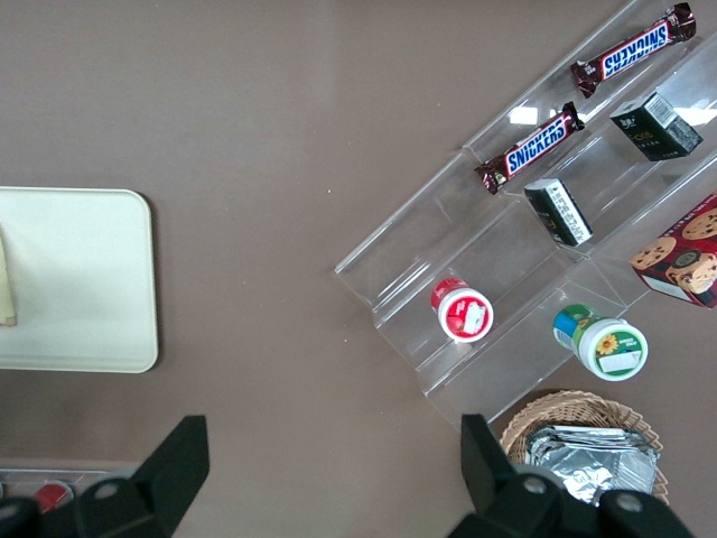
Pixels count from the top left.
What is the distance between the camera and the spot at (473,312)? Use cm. 40.7 cm
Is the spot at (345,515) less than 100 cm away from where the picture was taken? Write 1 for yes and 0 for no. 1
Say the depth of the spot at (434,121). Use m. 0.575 m
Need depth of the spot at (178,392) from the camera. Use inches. 25.7 in
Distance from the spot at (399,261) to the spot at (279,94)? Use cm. 26.8 cm
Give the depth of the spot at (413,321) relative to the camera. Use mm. 607 mm
